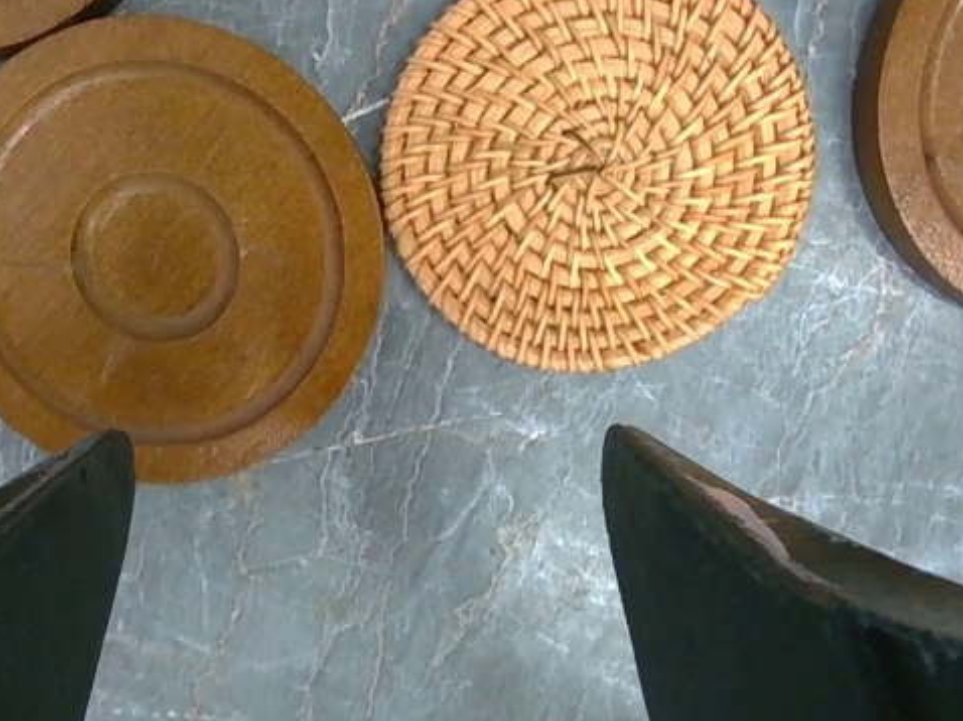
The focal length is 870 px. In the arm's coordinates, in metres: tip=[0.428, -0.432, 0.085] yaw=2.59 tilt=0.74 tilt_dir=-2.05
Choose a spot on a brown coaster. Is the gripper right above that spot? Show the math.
Brown coaster: pixel (601, 148)
Going straight down, the gripper lands at: (383, 373)
Gap right in the image ≈ 0.051 m
Gap up in the image ≈ 0.055 m
Image right, in the arm's axes = (cos(yaw), sin(yaw)) = (cos(2.59), sin(2.59)) = (-0.852, 0.524)
Image up, in the arm's axes = (-sin(yaw), cos(yaw)) = (-0.524, -0.852)
Move = gap right × image right + gap up × image up = 0.051 × (-0.852, 0.524) + 0.055 × (-0.524, -0.852) = (-0.072, -0.020) m
Target = tip + move = (0.428, -0.432) + (-0.072, -0.020) = (0.356, -0.452) m
Length of the move = √((-0.072)² + (-0.020)²) = 0.075 m
Lined up (within 0.02 m)? 0.075 ≥ 0.02, so no
